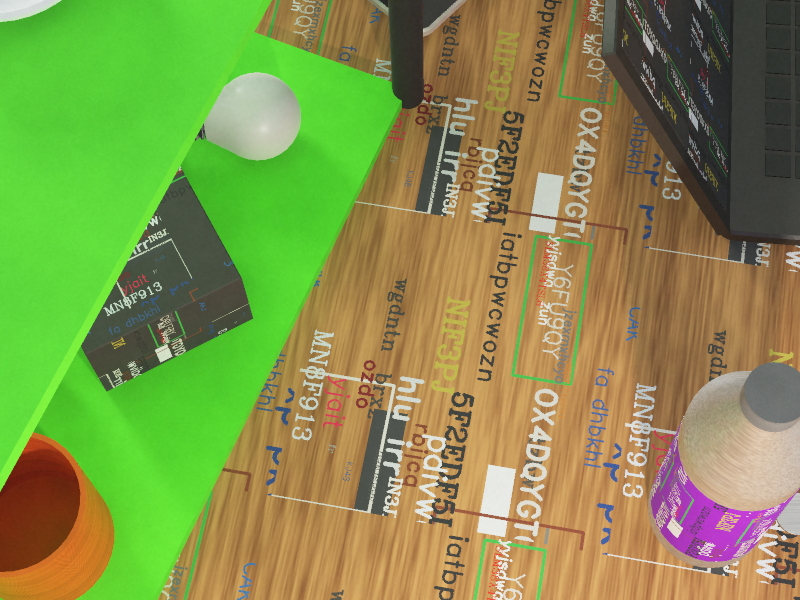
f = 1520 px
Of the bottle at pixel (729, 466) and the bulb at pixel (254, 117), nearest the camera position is the bottle.
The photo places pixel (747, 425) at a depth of 721 mm.
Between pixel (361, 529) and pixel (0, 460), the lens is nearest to pixel (0, 460).
